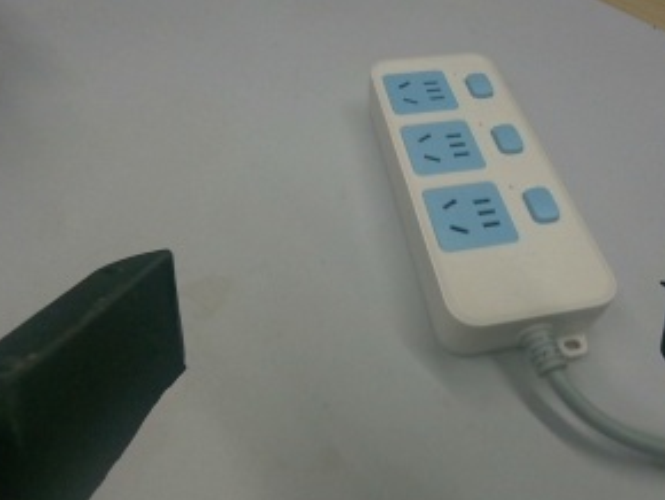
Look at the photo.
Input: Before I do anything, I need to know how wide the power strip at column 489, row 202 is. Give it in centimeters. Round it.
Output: 7
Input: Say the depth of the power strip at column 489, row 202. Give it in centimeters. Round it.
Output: 22
